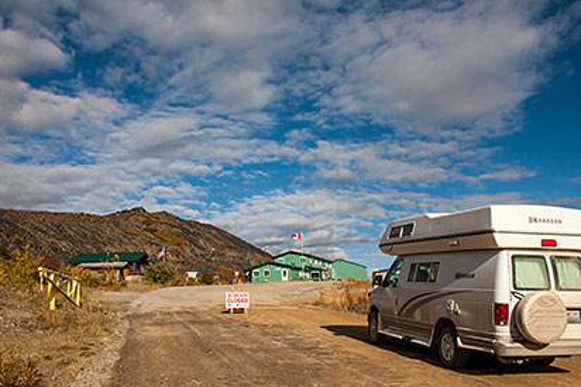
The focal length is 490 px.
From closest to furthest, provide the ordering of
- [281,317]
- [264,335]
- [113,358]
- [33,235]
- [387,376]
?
1. [387,376]
2. [113,358]
3. [264,335]
4. [281,317]
5. [33,235]

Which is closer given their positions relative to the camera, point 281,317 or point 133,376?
point 133,376

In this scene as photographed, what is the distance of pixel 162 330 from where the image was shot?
52.0 feet

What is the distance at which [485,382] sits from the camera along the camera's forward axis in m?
8.27

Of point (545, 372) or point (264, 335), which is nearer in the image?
point (545, 372)

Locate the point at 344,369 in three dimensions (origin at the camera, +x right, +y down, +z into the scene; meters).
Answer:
(1.03, 3.34, 9.24)

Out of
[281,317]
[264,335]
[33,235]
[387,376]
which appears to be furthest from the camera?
[33,235]

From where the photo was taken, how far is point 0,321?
11700 millimetres

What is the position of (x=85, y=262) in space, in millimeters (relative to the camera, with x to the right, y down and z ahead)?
(-27182, 9222, 64685)

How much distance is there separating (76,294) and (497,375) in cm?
1653

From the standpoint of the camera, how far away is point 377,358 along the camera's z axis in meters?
10.6

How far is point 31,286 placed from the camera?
57.8 ft

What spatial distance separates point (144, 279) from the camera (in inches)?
2447

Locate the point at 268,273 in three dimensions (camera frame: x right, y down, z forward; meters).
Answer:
(-3.50, 12.98, 78.47)

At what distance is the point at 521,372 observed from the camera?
30.2 feet

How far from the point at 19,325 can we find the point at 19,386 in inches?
233

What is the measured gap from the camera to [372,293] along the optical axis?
13.5 meters

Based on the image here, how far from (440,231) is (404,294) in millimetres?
2114

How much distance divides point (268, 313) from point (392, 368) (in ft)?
44.8

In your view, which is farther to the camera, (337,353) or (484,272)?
(337,353)

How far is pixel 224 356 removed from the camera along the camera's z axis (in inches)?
419

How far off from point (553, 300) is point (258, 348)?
6589 mm

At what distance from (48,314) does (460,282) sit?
11.0 meters
